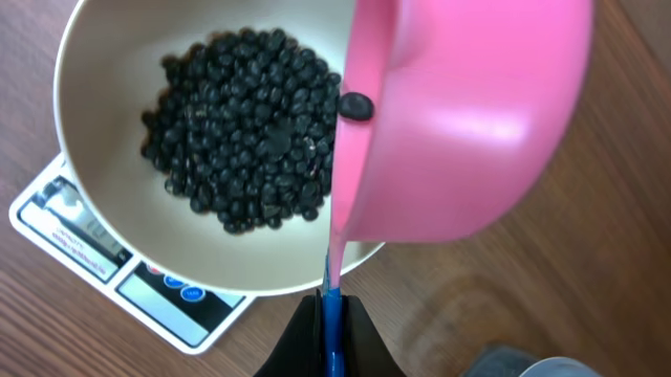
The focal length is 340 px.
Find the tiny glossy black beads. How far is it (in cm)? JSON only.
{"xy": [242, 137], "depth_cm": 19.8}
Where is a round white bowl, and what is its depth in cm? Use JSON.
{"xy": [105, 152], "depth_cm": 15.8}
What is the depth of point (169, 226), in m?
0.174
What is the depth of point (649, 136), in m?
0.338
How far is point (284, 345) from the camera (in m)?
0.066
